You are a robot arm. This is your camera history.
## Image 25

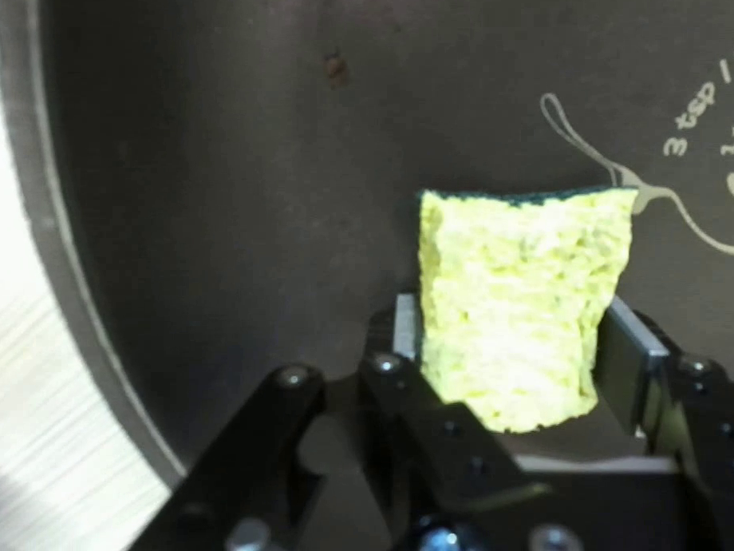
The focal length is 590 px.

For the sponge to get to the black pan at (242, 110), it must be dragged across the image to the left.
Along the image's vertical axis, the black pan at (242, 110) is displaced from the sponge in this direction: up.
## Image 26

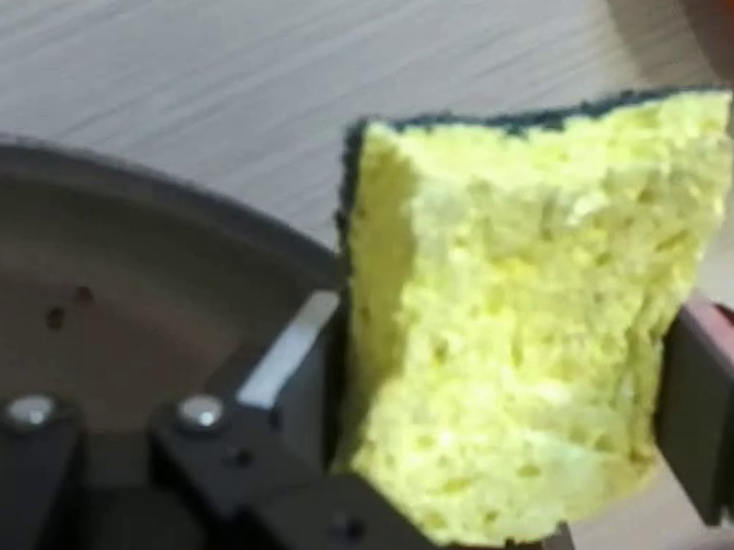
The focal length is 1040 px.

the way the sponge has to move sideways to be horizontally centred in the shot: left.
